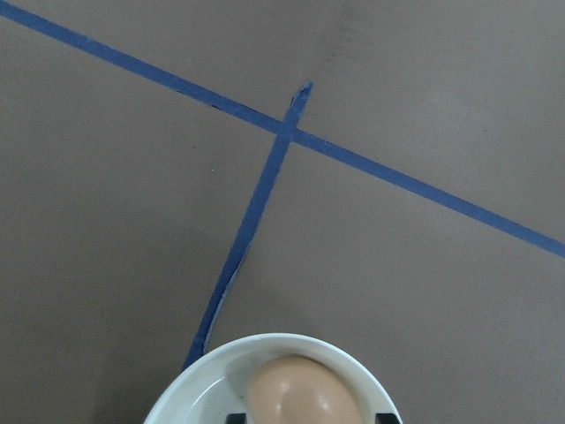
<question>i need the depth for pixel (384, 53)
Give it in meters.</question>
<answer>Approx. 0.299 meters.</answer>
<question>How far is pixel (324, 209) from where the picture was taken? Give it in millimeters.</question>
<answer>Approx. 257 millimeters.</answer>
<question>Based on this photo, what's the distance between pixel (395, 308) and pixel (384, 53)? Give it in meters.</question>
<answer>Approx. 0.181 meters.</answer>
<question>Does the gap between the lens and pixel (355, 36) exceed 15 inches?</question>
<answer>No.</answer>
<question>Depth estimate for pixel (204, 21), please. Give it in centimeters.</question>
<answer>Approx. 27.5 centimeters.</answer>
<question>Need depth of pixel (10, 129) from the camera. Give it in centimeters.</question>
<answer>Approx. 23.1 centimeters.</answer>
